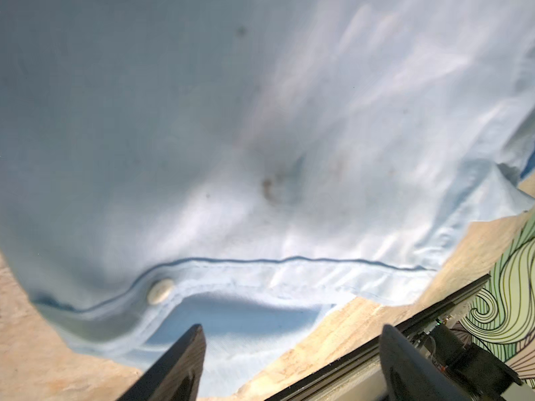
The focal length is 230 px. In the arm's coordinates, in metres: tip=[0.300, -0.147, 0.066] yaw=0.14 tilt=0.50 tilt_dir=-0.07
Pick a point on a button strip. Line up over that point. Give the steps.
Button strip: at (163, 291)
Where the gripper would land: (253, 265)
Error right in the picture ~ -0.043 m
Error up in the picture ~ 0.007 m (measured in the arm's xy plane; from this camera angle, the point appears below the landing spot)
Picture right, in the arm's axes = (cos(yaw), sin(yaw)) = (cos(0.14), sin(0.14)) = (0.990, 0.140)
Picture up, in the arm's axes = (-sin(yaw), cos(yaw)) = (-0.140, 0.990)
Move = error right * picture right + error up * picture up = -0.043 * (0.990, 0.140) + 0.007 * (-0.140, 0.990) = (-0.044, 0.001) m
Target = tip + move = (0.300, -0.147) + (-0.044, 0.001) = (0.256, -0.146) m
Distance to move = sqrt((-0.044)**2 + 0.001**2) = 0.044 m
Lined up to begin with (within 0.02 m)? 0.044 >= 0.02, so no
